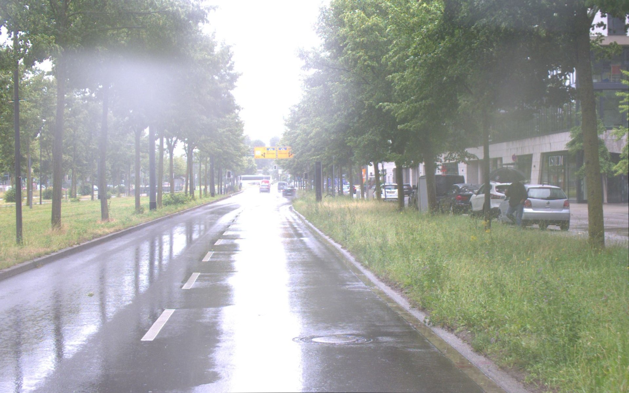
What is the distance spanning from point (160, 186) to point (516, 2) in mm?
35023

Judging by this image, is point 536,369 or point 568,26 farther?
point 568,26

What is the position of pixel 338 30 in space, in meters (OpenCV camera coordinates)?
(0.95, -5.81, 40.57)

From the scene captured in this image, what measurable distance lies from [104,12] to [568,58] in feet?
44.3

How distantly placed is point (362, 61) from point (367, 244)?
1680 centimetres

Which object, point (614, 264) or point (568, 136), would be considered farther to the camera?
point (568, 136)

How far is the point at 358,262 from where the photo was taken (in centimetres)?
2677

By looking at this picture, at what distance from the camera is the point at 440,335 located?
1221 cm

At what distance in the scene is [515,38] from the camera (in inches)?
819

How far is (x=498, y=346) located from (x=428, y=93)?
2288 centimetres

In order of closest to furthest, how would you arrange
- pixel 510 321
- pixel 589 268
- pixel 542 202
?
pixel 510 321, pixel 589 268, pixel 542 202

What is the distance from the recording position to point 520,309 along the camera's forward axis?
12018mm

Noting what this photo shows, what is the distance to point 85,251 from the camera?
25.3m

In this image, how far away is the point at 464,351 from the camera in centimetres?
1060

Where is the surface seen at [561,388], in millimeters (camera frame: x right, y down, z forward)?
(1771, 1388, 7996)

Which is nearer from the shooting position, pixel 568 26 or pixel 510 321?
pixel 510 321

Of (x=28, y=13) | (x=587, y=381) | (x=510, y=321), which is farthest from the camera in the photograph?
(x=28, y=13)

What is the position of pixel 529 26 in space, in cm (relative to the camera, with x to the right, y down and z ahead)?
(402, -305, 2082)

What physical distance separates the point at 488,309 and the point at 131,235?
70.7ft

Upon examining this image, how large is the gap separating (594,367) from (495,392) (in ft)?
2.68

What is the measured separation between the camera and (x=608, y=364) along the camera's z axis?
8376 mm

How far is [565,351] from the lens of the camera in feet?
27.9

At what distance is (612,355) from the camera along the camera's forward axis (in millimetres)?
8494
